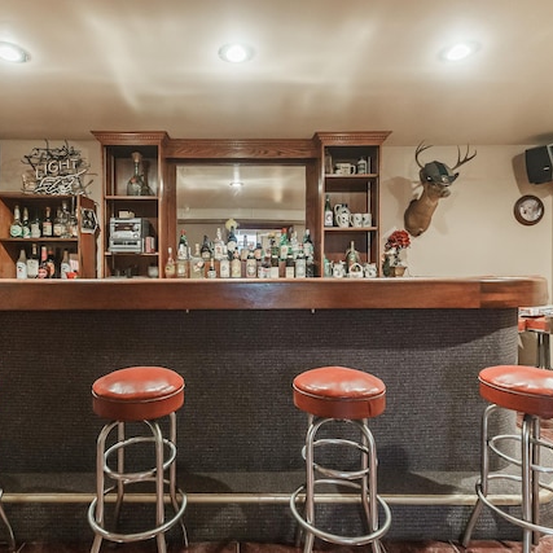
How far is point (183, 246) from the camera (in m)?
3.676
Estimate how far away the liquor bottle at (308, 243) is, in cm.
373.4
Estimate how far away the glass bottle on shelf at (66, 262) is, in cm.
364.3
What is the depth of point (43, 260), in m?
3.580
